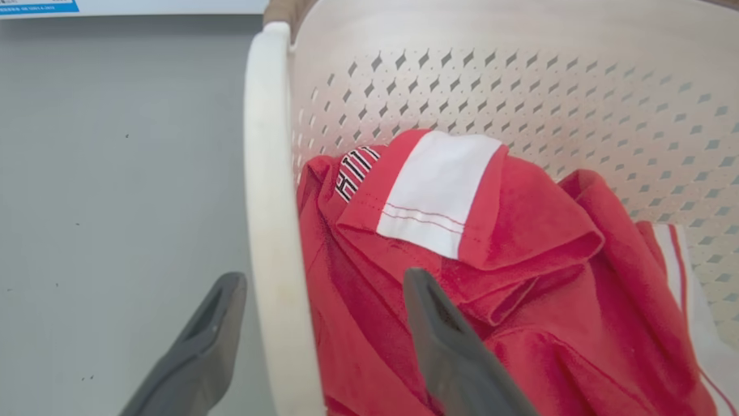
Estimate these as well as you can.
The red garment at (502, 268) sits 18.0 cm from the camera.
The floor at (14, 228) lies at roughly 21.9 cm from the camera.
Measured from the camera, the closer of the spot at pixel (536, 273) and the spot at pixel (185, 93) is the spot at pixel (536, 273).
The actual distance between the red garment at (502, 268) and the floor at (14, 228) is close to 27.7 cm.
